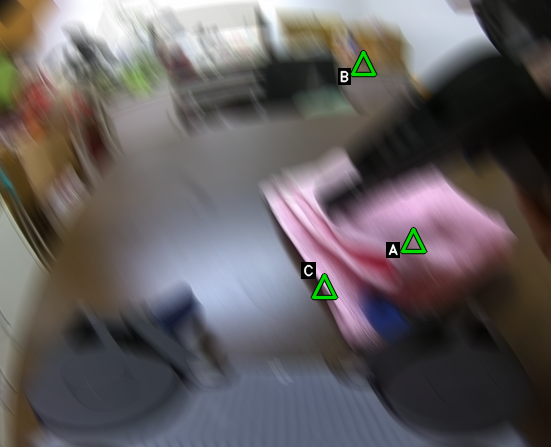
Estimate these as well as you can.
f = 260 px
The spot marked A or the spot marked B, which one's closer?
the spot marked A
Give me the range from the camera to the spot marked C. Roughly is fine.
Maybe 158 millimetres.
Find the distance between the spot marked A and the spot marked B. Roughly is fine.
That's roughly 1836 millimetres.
